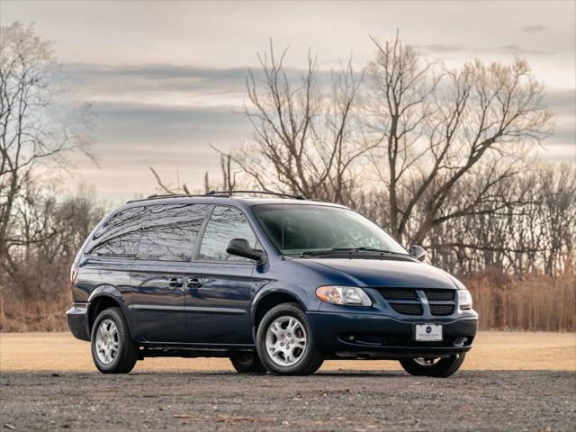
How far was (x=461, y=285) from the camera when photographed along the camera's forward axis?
42.1 ft

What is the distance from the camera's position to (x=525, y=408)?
920cm

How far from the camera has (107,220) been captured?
48.9ft

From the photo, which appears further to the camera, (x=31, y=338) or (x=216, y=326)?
(x=31, y=338)

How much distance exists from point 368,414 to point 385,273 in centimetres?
380

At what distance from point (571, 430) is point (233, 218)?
20.3 ft

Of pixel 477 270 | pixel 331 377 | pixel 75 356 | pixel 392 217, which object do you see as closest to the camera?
pixel 331 377

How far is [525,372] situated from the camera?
14.6 metres

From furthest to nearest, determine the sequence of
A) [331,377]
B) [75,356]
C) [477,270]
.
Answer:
[477,270] > [75,356] > [331,377]

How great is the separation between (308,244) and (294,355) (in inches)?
51.6

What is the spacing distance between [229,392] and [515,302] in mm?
29311

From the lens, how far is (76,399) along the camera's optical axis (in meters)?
10.0

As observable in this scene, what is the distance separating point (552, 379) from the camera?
43.2 ft

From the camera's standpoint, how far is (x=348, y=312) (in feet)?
39.1

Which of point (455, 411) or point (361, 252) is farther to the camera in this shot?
point (361, 252)

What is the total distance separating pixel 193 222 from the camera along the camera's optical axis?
44.3ft

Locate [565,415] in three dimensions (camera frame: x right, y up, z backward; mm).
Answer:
(1968, -1413, -8672)

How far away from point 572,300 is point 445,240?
140 ft

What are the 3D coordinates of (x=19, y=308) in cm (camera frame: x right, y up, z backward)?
(-974, -334, -4434)

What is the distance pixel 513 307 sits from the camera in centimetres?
3866

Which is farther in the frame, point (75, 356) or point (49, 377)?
point (75, 356)

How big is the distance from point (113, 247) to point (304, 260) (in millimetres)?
3030

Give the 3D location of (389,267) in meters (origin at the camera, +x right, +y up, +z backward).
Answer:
(1.03, -0.53, -12.42)
